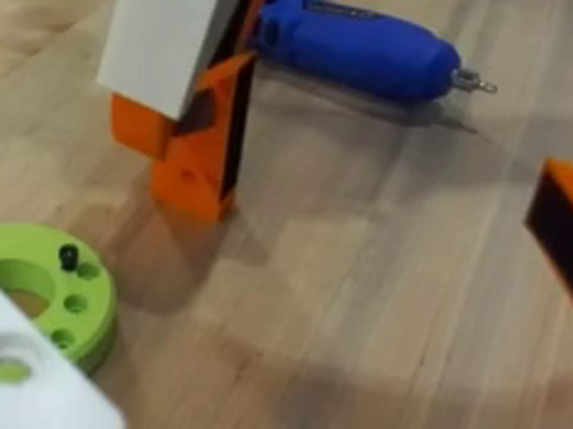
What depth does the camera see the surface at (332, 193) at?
approximately 47.2 centimeters
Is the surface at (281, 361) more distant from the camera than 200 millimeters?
yes
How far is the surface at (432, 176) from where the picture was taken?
approximately 49.7 centimeters
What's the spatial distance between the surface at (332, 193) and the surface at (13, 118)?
approximately 18.0 centimeters
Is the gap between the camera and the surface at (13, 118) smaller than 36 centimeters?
no
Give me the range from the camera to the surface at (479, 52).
approximately 61.1 centimeters
